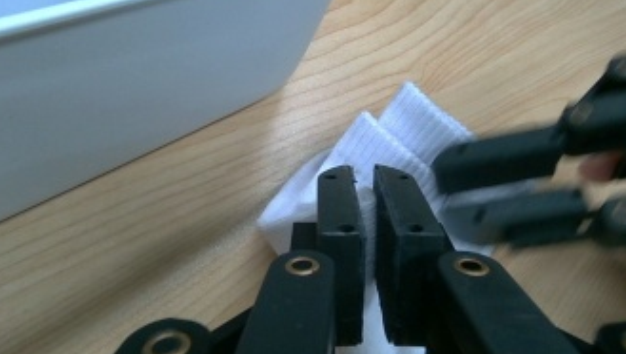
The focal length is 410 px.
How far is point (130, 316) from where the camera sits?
0.545 feet

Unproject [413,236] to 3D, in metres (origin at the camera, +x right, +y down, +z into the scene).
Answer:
(0.020, 0.012, 0.083)

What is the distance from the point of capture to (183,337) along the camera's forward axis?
0.203 feet

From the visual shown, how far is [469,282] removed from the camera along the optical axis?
0.234 ft

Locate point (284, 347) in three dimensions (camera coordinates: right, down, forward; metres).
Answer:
(-0.004, 0.024, 0.057)

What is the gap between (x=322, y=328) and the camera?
6.1 centimetres

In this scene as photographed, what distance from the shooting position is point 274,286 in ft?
0.233

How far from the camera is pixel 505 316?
0.062m

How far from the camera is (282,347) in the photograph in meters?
0.057

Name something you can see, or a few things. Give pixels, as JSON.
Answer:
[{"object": "white ribbed cloth", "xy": [366, 143]}]

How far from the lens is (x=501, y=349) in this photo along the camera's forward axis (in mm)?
56
